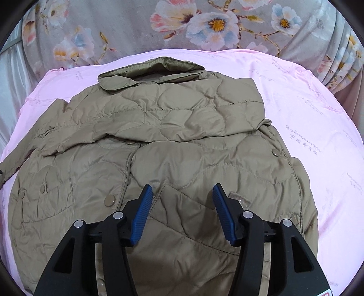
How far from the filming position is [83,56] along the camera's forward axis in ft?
1.371

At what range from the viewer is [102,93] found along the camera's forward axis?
0.279 meters

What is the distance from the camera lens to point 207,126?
173mm

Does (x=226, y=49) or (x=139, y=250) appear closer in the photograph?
(x=139, y=250)

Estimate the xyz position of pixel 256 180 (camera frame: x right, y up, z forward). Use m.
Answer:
(0.076, -0.029, 0.129)

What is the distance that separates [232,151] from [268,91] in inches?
11.07

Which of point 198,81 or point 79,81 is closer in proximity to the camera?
point 198,81

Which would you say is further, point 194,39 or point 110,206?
point 194,39

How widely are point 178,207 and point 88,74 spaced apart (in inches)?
23.36

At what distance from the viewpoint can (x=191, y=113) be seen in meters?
0.195

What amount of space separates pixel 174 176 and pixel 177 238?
57 millimetres

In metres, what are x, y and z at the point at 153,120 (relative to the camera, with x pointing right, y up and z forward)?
(-0.042, 0.046, 0.194)

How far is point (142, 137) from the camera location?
0.540 ft

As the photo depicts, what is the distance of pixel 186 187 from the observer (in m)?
0.125

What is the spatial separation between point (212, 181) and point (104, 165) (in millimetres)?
118

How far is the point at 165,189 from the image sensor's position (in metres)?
0.123

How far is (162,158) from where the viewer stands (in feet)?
0.465
